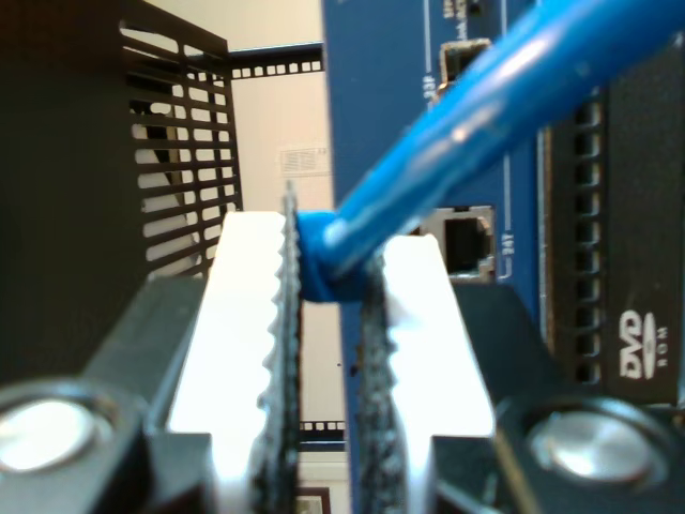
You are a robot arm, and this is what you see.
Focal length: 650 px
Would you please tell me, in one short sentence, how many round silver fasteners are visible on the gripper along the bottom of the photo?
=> There are two round silver fasteners on the gripper.
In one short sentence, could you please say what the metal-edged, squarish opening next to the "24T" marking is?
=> It is a network port.
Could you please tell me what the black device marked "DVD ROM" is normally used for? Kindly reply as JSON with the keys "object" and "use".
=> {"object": "DVD-ROM drive", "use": "reading data from DVD discs"}
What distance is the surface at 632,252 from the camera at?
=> I'd estimate 13.0 cm.
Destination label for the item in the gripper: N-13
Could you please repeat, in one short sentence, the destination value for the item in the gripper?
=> The destination value is N-13.
